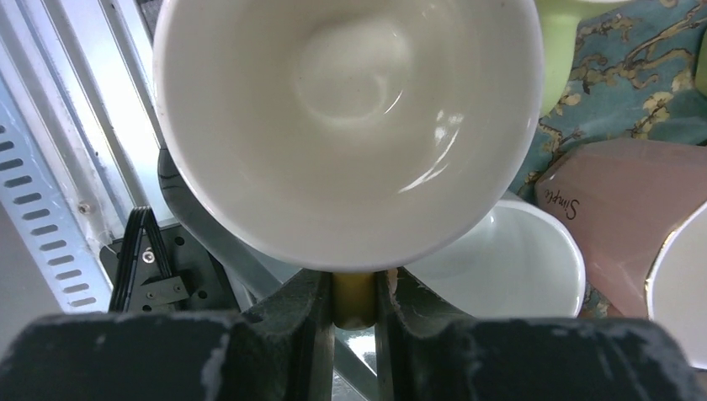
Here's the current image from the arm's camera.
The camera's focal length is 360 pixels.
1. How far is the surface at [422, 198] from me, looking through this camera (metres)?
0.097 m
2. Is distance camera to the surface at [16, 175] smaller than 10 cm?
no
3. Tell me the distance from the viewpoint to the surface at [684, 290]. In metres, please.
0.140 m
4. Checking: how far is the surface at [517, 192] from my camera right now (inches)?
9.1 in
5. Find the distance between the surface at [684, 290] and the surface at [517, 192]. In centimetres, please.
10.4 cm
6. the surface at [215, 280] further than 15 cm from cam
yes
